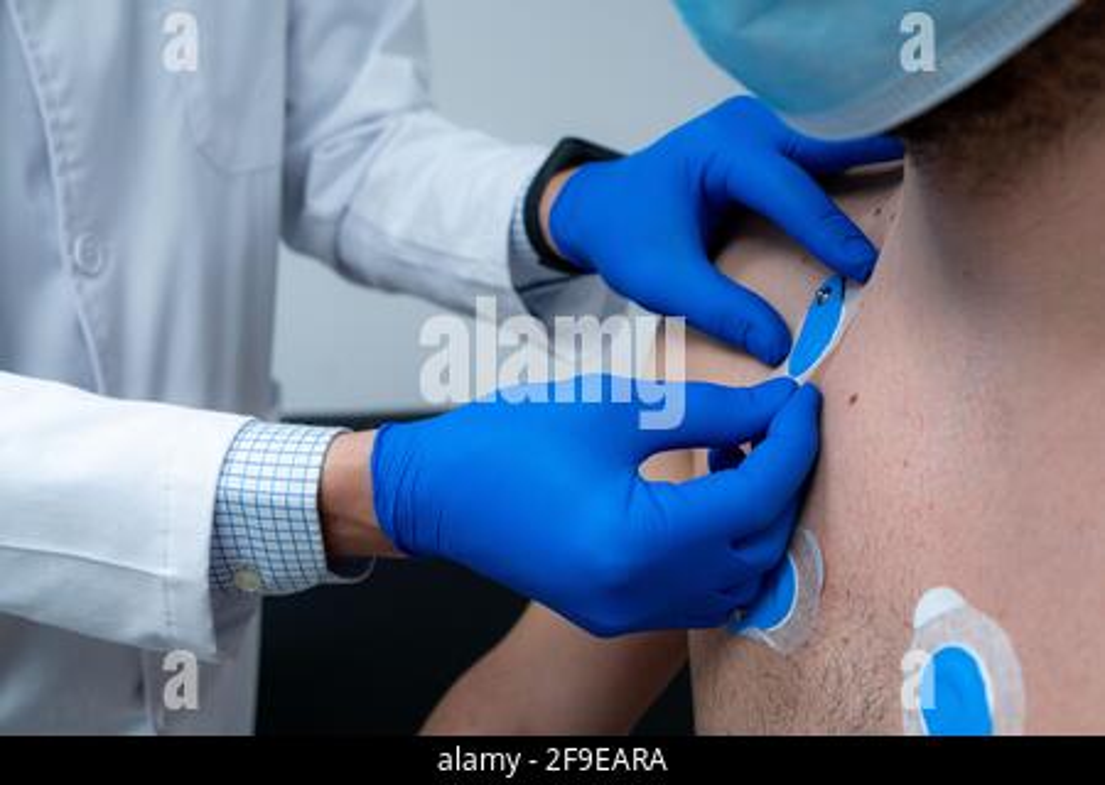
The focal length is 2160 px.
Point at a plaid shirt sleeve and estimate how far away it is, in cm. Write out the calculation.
Location: (273, 513)
Edges: (266, 592), (278, 425)
Span in pixels = sqrt((278 - 266)^2 + (592 - 425)^2) = 167 px
True span: about 7.2 cm
Depth = focal length * true span / span in pixels = 2160 * 7.2 / 167 = 93.1 cm
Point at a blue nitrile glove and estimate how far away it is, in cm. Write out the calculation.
Location: (600, 501)
Edges: (374, 491), (796, 506)
Span in pixels = sqrt((796 - 374)^2 + (506 - 491)^2) = 422 px
True span: about 17.6 cm
Depth = focal length * true span / span in pixels = 2160 * 17.6 / 422 = 90.1 cm
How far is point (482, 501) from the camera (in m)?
0.91
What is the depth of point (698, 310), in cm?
99.1
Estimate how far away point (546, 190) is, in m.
1.16
